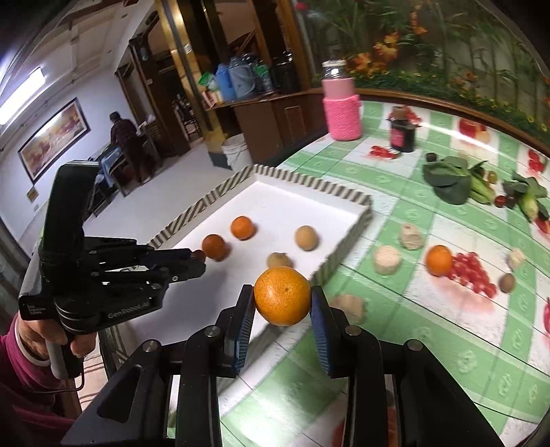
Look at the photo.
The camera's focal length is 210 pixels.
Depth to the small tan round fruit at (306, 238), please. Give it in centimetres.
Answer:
Roughly 22.6 cm from the viewpoint.
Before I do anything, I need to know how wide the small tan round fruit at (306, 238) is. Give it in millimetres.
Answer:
Looks like 24 mm.
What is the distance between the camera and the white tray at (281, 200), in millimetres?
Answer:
It's about 316 mm away.
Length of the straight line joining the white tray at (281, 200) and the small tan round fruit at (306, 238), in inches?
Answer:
I get 4.3 in.
